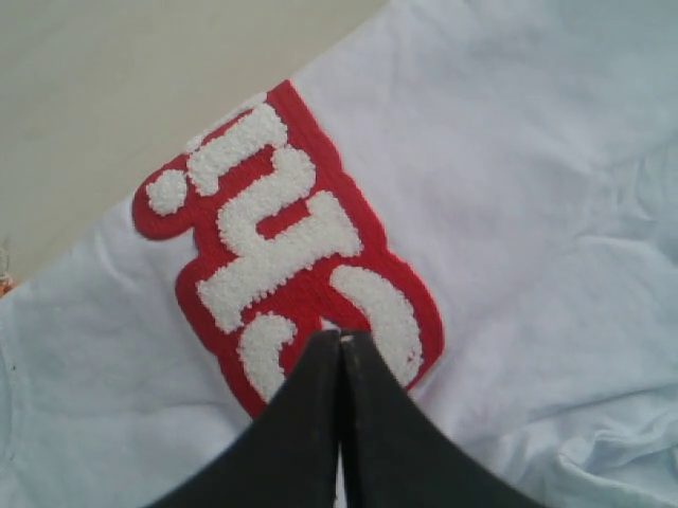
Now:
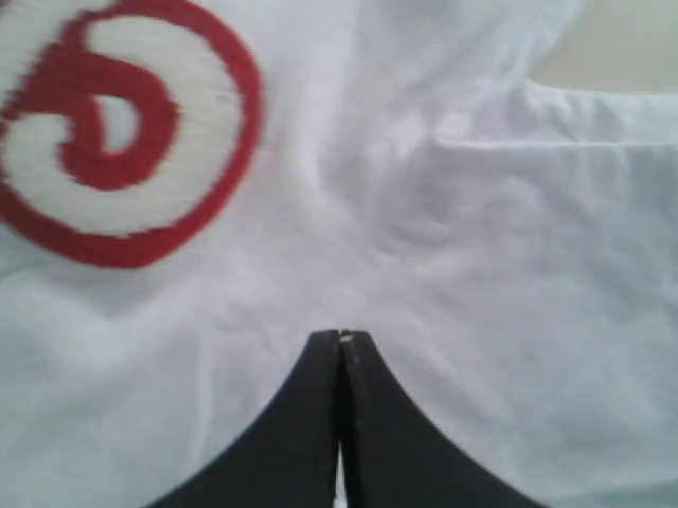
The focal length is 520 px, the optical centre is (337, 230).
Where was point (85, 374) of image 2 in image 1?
hidden
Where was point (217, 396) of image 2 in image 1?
hidden
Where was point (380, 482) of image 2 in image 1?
on the gripper
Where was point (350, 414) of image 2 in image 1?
on the gripper
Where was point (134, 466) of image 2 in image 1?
hidden
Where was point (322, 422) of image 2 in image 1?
on the gripper
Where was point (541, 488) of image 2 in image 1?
out of view
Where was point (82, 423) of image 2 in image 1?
hidden
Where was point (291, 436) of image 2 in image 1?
on the gripper
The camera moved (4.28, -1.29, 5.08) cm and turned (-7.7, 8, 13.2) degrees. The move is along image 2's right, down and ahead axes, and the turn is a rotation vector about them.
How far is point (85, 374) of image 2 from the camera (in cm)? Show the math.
In image 1: hidden, so can't triangulate
Depth by eye ≈ 18.5 cm
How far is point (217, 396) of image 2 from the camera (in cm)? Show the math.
In image 1: hidden, so can't triangulate
Depth by eye ≈ 18.3 cm
